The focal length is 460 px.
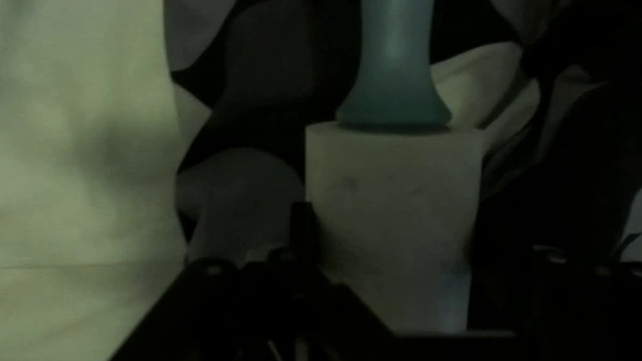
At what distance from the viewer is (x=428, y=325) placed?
0.15 m

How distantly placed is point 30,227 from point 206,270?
26.2 centimetres

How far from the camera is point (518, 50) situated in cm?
25.8

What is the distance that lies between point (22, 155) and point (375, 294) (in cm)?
27.1

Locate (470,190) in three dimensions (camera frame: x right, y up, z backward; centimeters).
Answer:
(4.6, -0.3, -14.4)

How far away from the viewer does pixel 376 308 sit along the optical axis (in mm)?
147

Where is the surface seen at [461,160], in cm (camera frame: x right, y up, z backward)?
(4.2, 0.6, -13.9)

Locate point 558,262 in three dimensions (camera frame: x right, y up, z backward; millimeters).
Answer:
(63, -22, -125)

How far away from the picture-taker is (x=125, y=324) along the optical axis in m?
0.33

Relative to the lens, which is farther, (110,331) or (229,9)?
(110,331)

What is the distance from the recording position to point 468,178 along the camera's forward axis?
0.14 m

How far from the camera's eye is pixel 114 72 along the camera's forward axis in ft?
0.96

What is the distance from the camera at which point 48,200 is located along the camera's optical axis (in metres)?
0.31

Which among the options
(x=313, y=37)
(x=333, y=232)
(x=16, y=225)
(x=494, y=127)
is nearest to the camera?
(x=333, y=232)

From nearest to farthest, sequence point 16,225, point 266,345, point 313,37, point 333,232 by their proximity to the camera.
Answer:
point 266,345 → point 333,232 → point 313,37 → point 16,225

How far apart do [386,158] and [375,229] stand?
0.02 meters

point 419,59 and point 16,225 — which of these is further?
point 16,225

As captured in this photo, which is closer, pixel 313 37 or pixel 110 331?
pixel 313 37

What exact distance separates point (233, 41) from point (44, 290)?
0.23 meters

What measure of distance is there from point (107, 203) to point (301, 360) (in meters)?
0.25

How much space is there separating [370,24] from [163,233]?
9.00 inches

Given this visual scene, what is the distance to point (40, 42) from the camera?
28.7 centimetres

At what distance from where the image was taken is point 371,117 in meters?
0.15
